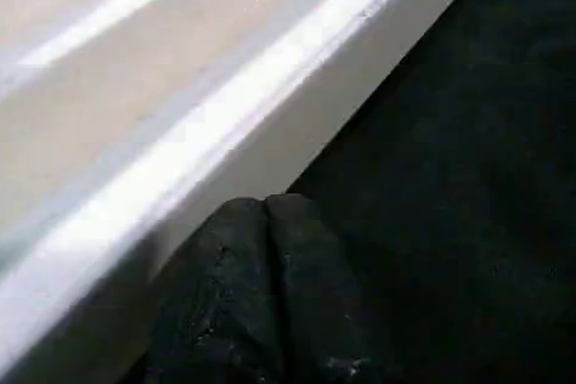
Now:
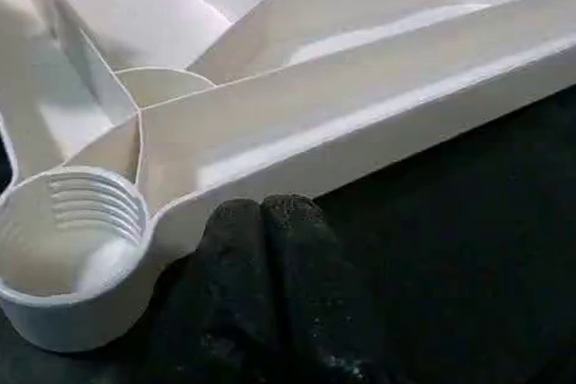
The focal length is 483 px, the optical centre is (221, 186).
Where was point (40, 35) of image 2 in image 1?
out of view
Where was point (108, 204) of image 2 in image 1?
out of view
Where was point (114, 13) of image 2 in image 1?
out of view
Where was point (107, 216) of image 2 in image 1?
out of view
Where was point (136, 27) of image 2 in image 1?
out of view
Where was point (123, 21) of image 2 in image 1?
out of view
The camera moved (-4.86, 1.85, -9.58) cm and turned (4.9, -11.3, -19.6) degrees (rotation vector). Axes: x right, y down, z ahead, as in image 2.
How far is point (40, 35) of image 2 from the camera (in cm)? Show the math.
In image 1: out of view, so can't triangulate
Depth by eye ≈ 29.7 cm
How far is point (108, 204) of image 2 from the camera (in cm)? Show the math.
In image 1: out of view, so can't triangulate
Depth by eye ≈ 17.1 cm
